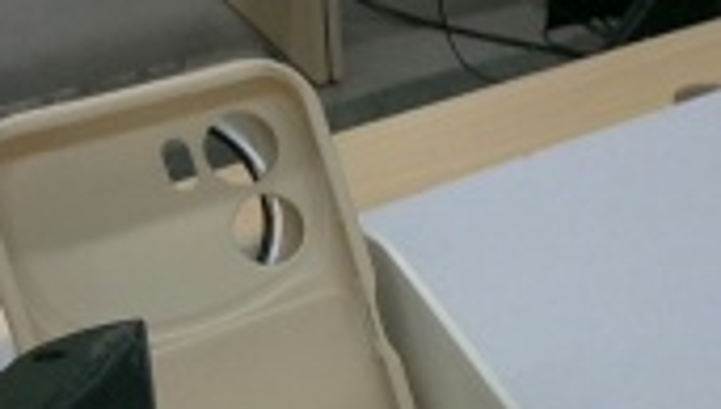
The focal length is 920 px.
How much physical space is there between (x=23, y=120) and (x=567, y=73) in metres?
0.408

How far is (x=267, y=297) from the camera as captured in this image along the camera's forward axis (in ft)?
0.770

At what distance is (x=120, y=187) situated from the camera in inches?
8.76

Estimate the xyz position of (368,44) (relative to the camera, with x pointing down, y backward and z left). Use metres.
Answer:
(-0.339, -2.018, -0.025)

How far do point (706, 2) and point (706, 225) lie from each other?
1.222 metres

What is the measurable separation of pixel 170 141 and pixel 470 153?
28.5cm

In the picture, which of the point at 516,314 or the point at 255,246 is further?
the point at 516,314

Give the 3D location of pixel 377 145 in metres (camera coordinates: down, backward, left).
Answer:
(-0.031, -0.503, -0.011)

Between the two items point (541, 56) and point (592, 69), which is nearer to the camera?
point (592, 69)

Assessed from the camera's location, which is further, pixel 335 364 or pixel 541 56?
pixel 541 56

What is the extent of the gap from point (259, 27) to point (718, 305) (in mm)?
1807

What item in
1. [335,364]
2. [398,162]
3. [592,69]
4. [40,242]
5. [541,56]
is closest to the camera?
[40,242]

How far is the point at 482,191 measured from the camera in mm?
433

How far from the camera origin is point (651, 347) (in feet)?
1.130

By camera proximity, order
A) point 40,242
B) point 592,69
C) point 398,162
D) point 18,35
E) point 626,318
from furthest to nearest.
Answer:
point 18,35
point 592,69
point 398,162
point 626,318
point 40,242

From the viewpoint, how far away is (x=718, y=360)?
0.337 meters

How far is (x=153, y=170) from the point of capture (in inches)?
8.85

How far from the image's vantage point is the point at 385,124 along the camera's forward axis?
523mm

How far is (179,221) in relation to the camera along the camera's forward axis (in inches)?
8.93

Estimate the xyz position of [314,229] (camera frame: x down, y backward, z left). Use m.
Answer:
(0.007, -0.238, 0.011)

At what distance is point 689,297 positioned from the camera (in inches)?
14.45

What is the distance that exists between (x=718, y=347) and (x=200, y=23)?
194.1cm

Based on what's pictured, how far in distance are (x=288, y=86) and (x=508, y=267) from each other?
18.3 centimetres
